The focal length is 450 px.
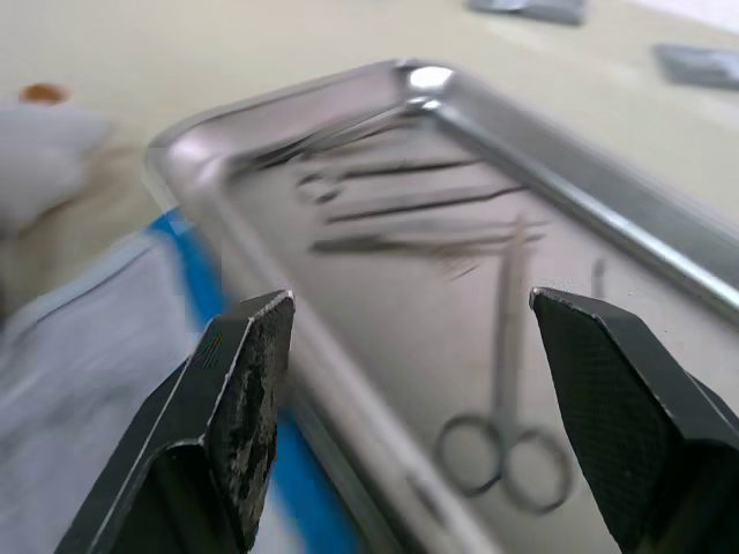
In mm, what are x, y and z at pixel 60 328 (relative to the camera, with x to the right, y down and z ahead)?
(-118, 20, 172)

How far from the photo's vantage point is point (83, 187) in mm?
232

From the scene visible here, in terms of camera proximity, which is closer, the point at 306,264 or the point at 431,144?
the point at 306,264

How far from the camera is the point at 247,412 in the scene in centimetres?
6.9

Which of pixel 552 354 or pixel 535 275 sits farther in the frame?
pixel 535 275

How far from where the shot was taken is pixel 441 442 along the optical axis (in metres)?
0.153

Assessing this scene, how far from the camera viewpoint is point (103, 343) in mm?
165

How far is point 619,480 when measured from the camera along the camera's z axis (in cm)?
6.8

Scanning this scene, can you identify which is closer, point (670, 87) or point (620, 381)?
point (620, 381)

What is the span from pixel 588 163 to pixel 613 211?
34 mm

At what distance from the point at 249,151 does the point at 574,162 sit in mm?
185

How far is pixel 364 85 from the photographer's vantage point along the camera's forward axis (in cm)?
27.6

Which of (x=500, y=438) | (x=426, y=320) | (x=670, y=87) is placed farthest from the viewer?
(x=670, y=87)

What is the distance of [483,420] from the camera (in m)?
0.160

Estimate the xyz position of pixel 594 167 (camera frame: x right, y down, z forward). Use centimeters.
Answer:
(12.7, -6.1, 25.8)

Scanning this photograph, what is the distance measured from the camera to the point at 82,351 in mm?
163

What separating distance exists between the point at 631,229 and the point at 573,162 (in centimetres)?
5.4

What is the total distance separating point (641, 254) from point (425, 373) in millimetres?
133

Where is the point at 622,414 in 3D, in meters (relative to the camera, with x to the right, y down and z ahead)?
(0.037, 0.021, 0.067)

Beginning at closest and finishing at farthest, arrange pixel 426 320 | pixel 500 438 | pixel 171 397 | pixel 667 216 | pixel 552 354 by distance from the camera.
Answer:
pixel 171 397
pixel 552 354
pixel 500 438
pixel 426 320
pixel 667 216

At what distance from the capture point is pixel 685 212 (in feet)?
0.743

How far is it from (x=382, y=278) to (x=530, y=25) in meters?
0.398

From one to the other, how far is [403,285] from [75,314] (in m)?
0.133
